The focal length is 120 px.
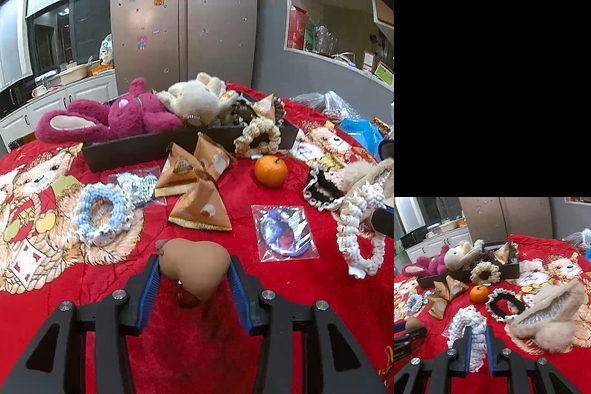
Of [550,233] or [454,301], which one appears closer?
[454,301]

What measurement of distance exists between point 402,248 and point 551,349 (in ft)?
8.179

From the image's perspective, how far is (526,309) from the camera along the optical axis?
203mm

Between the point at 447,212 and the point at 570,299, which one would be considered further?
the point at 447,212

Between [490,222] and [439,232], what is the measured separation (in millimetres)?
1091

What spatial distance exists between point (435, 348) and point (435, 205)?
2.400 meters

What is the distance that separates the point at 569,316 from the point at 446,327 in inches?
8.10

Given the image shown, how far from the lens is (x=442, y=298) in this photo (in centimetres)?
24.5

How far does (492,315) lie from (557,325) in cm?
11.5

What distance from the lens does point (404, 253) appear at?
1688 millimetres

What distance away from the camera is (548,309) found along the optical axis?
150 millimetres

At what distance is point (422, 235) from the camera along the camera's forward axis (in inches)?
61.46

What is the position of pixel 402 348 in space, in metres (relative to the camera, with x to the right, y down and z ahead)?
(-0.118, 0.071, 0.111)

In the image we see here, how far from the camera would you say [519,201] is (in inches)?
33.44

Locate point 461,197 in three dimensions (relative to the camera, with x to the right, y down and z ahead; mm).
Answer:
(-269, -988, 844)

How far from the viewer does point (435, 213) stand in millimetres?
1620

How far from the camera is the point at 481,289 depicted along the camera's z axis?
0.779ft

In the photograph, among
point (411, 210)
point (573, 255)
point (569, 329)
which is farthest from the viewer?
point (411, 210)

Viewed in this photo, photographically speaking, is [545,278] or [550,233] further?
[550,233]

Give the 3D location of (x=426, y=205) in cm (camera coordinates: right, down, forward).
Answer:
(-119.9, -175.3, 148.2)

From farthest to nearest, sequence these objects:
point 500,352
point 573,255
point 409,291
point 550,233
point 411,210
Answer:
1. point 411,210
2. point 550,233
3. point 409,291
4. point 573,255
5. point 500,352

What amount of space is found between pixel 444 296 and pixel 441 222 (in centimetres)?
214.9

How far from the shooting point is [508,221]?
1017 millimetres
